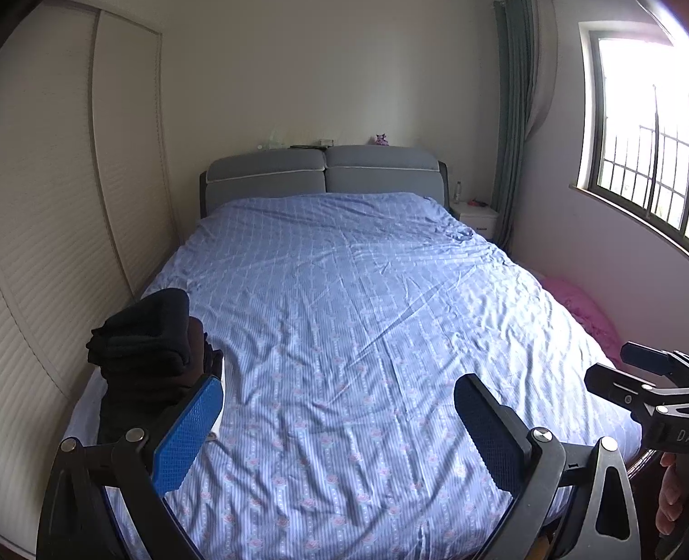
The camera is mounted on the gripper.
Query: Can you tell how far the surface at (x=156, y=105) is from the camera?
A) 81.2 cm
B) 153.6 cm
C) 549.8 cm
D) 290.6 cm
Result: B
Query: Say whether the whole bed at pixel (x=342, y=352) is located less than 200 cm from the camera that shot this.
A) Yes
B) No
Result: A
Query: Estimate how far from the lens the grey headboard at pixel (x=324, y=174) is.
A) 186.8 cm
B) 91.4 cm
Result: A
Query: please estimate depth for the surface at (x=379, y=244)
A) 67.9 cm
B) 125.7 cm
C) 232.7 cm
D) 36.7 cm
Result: B
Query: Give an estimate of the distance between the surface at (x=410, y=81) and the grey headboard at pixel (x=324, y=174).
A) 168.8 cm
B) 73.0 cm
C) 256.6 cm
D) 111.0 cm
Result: D
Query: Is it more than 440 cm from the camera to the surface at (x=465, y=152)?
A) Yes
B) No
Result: B
